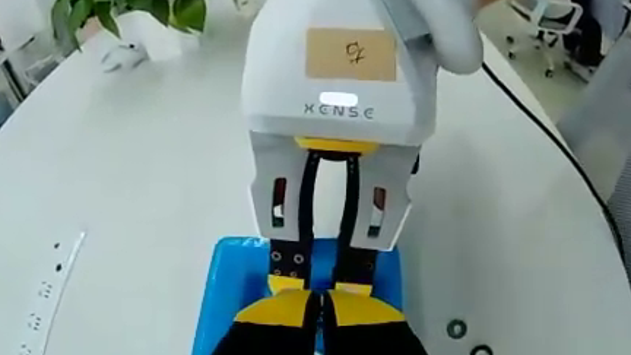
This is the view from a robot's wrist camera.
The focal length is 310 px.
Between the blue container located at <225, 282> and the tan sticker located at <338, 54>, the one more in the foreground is the tan sticker.
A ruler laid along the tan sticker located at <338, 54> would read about 26 mm.
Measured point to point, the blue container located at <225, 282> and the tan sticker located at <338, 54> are 172 mm apart.
